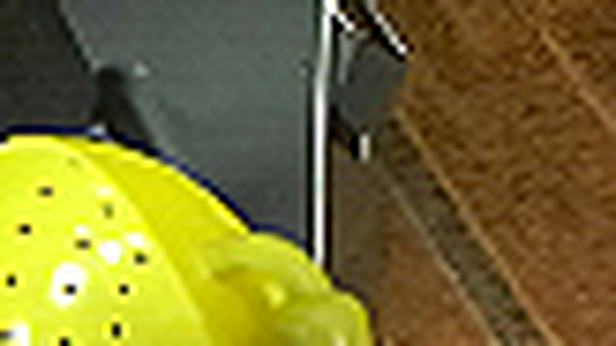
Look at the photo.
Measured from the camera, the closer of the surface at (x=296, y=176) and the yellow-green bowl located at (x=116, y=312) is the yellow-green bowl located at (x=116, y=312).
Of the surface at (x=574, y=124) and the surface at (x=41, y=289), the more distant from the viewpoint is the surface at (x=574, y=124).
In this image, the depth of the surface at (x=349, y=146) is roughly 0.631 meters.
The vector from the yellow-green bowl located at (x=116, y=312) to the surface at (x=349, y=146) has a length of 0.466 meters.
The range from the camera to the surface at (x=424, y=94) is 0.836 meters.
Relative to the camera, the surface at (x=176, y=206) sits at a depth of 0.166 meters.
